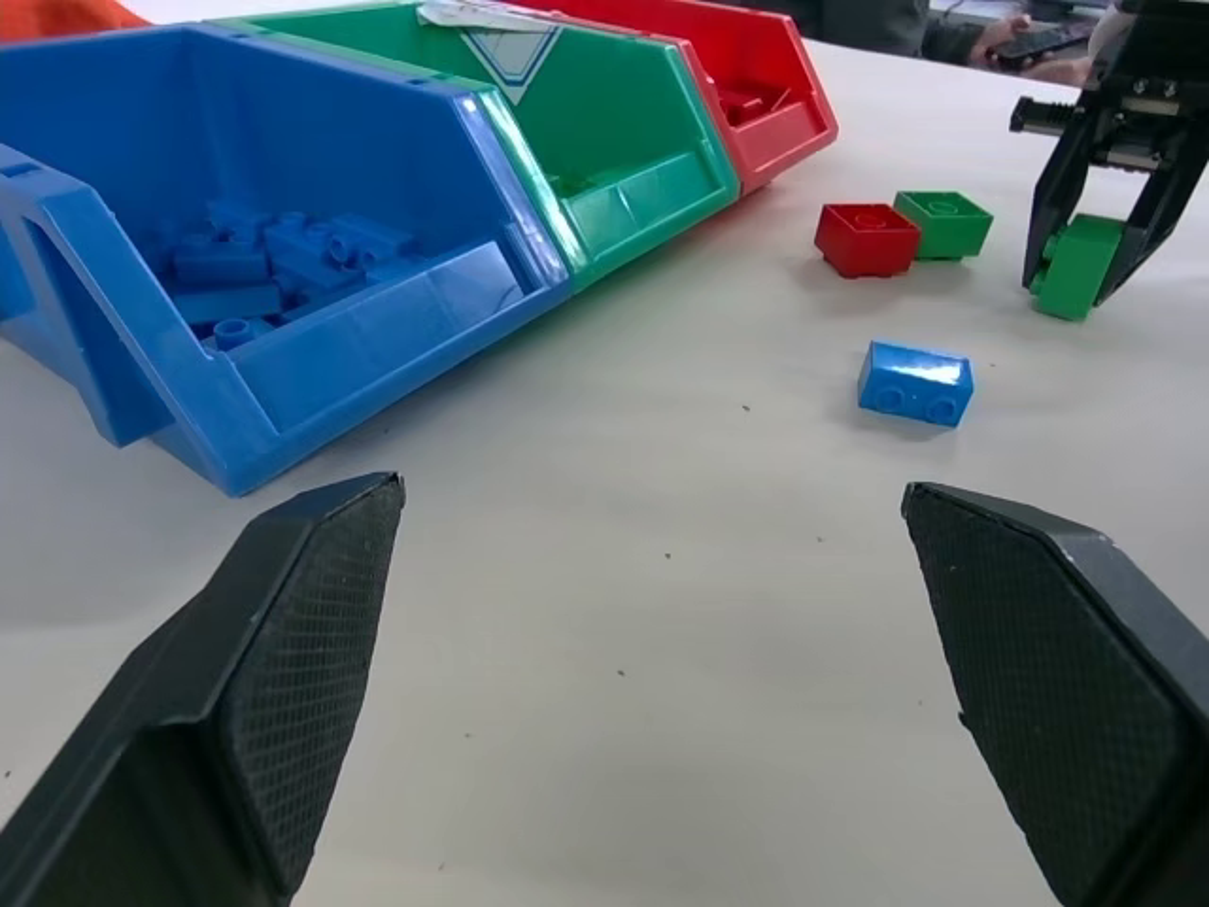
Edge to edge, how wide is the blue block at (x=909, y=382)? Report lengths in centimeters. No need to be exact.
Best guess: 2 cm.
